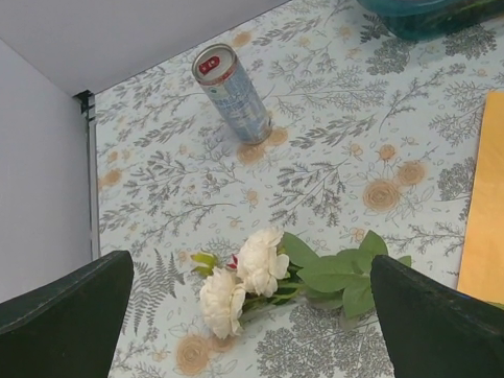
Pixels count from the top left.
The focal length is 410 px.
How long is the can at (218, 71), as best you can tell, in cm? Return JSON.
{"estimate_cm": 13.7}
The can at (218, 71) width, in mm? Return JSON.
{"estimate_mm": 49}
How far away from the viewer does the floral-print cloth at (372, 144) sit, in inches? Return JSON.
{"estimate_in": 19.3}
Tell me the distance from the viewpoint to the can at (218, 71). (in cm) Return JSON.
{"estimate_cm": 43.9}
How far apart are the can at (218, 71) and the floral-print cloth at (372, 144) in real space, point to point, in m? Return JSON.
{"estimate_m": 0.199}
